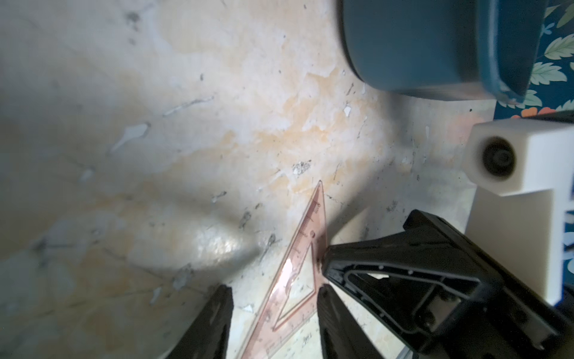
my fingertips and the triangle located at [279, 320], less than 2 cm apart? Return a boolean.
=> False
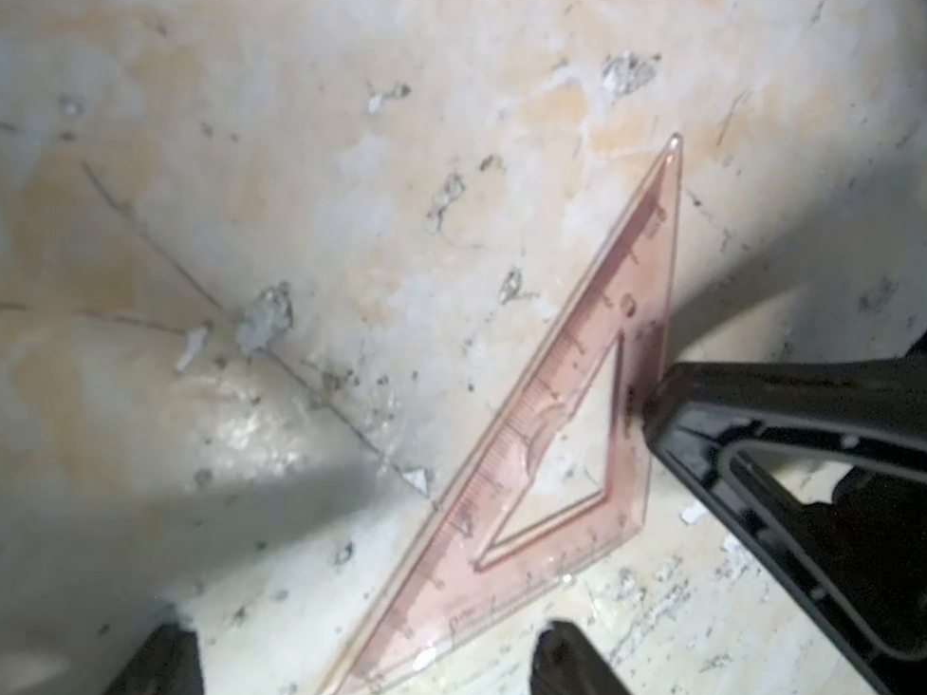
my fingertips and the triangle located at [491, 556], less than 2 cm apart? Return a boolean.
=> False
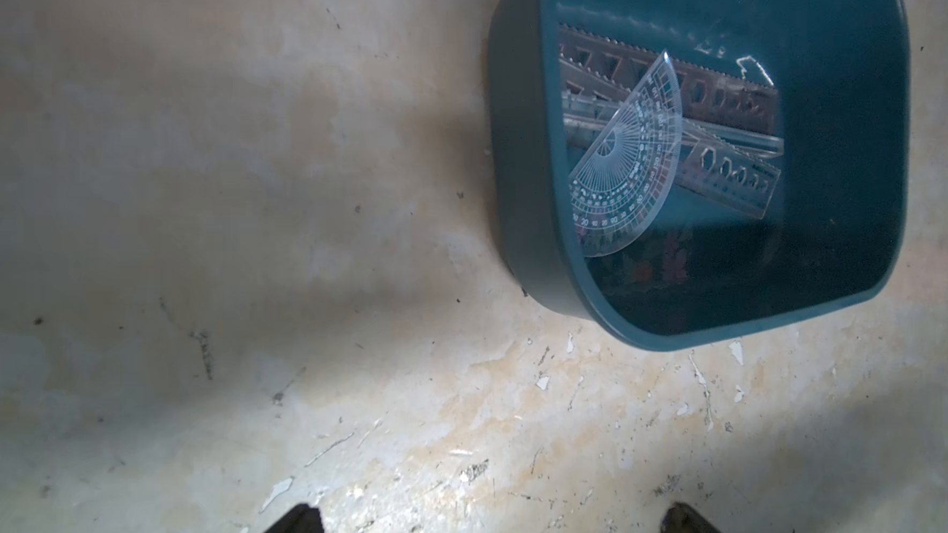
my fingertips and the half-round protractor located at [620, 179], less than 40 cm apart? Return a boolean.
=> True
